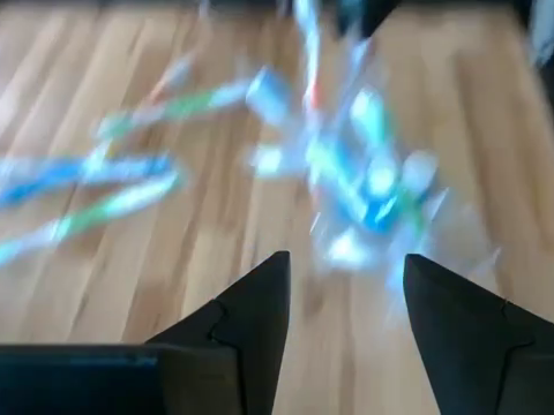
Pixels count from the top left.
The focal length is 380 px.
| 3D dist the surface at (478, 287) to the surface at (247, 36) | 19.0 inches |
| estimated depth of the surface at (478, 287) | 3.0 inches |
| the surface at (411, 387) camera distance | 10.7 inches |
